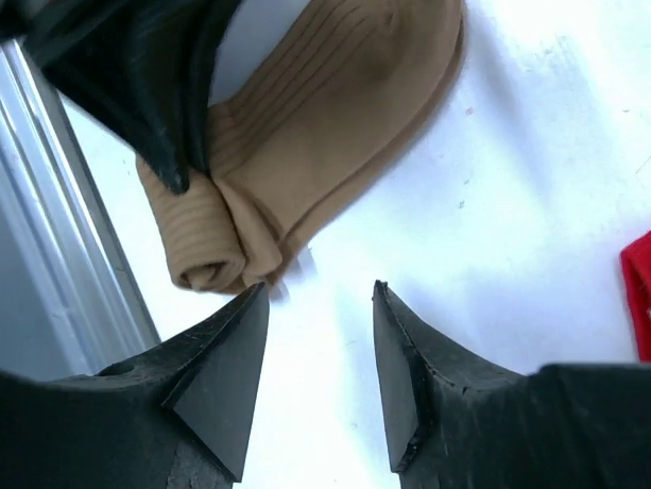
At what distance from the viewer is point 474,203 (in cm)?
18.3

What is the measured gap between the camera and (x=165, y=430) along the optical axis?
6.4 centimetres

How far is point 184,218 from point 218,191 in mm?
22

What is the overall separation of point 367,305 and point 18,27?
18.3 cm

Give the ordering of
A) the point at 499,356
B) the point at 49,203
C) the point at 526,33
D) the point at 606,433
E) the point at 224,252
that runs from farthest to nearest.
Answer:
1. the point at 49,203
2. the point at 224,252
3. the point at 499,356
4. the point at 526,33
5. the point at 606,433

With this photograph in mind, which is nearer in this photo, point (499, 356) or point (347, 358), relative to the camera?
point (499, 356)

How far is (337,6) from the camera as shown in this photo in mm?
192

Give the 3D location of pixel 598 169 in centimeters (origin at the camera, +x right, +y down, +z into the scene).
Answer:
(10.7, -2.9, 16.0)

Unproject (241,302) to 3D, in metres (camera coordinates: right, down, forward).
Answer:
(-0.025, 0.017, 0.125)

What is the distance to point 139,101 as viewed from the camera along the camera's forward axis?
0.17 metres

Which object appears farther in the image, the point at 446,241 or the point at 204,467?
the point at 446,241

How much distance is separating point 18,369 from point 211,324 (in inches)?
14.46

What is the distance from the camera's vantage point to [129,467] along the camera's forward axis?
0.06 metres

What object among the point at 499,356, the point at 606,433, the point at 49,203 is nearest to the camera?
the point at 606,433

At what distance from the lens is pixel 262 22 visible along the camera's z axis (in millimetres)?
210

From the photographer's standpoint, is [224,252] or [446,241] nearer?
[446,241]

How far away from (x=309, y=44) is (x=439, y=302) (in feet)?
0.46

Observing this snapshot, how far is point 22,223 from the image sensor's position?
0.32 m

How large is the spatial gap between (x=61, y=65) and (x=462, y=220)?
0.18 metres

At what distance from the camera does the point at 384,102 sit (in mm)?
191

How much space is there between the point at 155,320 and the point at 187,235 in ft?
0.34

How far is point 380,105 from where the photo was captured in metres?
0.19

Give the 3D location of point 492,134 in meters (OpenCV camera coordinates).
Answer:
(0.071, -0.047, 0.175)
